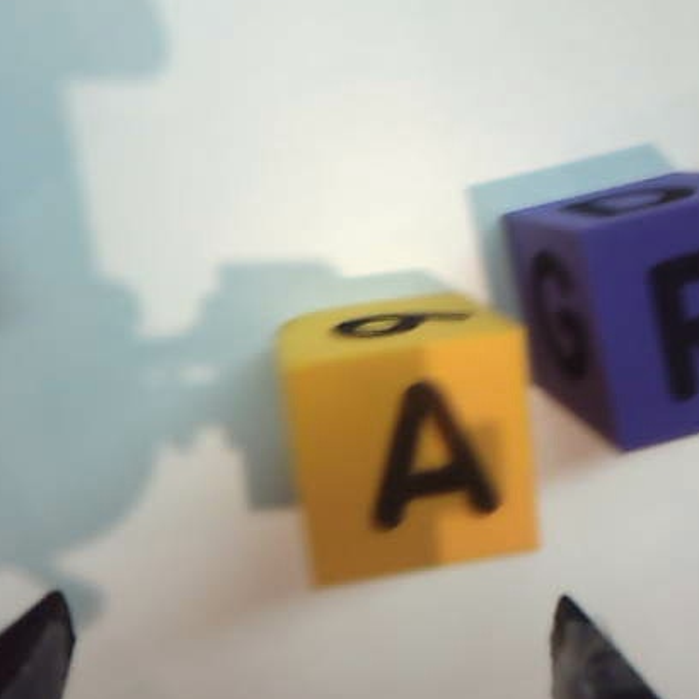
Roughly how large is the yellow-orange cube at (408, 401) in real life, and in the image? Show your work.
Actual span: about 6.2 cm
Endpoints: (394, 301), (431, 564)
Span in pixels = sqrt((431 - 394)^2 + (564 - 301)^2) = 266 px
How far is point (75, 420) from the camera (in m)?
0.193
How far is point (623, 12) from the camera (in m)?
0.193
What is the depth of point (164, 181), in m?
0.184
